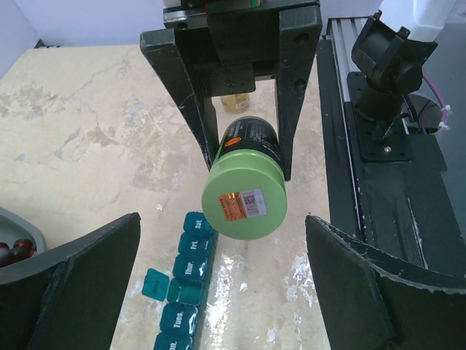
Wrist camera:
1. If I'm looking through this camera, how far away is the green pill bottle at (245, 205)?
about 16.2 centimeters
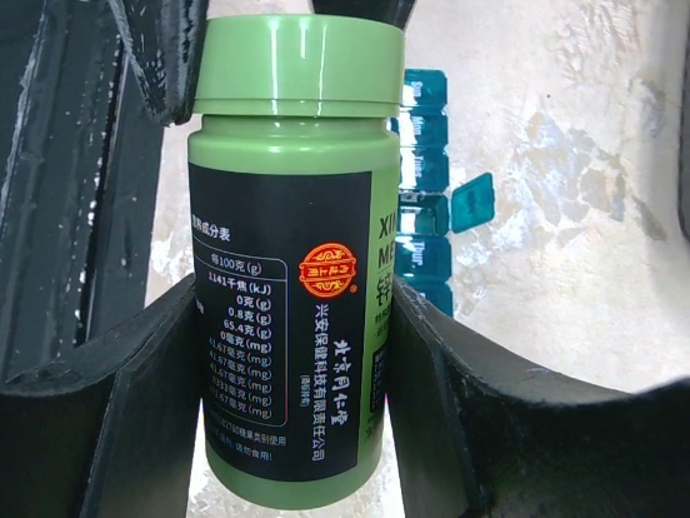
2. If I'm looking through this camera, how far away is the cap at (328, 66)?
about 9.1 centimeters
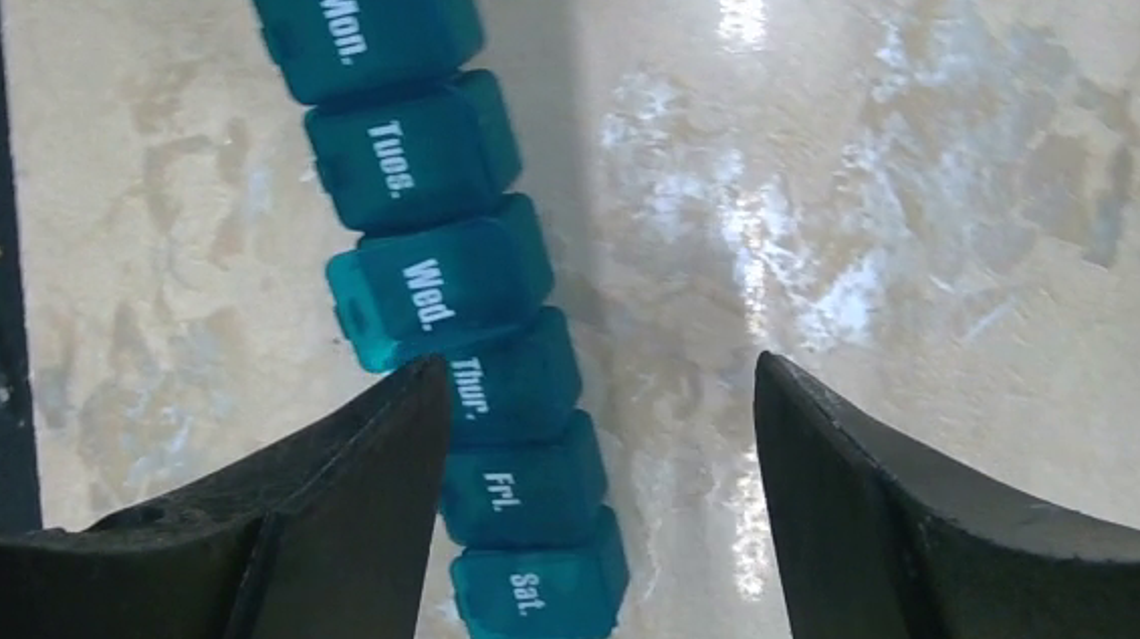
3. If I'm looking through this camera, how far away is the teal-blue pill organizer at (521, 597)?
about 19.7 centimeters
